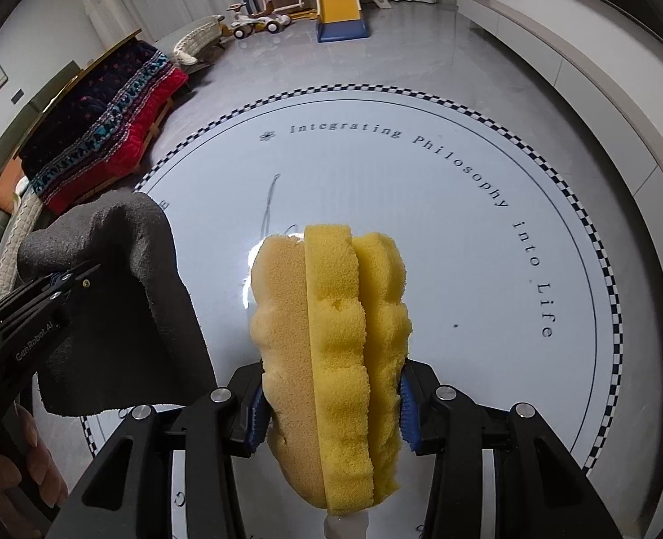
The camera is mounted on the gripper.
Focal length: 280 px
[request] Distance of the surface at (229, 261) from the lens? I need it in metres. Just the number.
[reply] 0.302
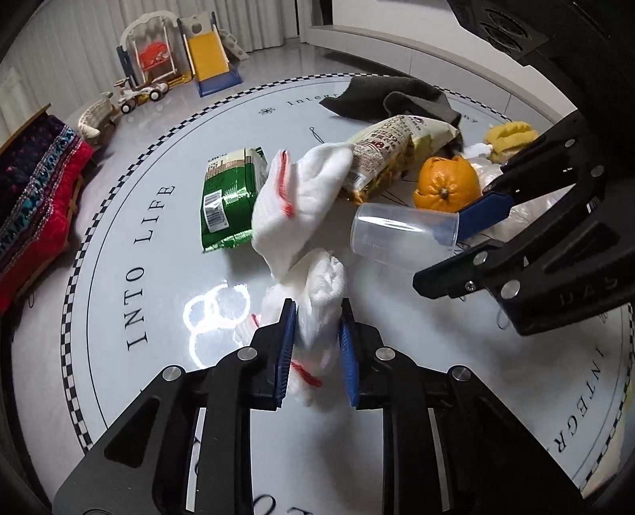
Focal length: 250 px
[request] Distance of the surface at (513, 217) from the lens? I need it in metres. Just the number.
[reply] 0.151
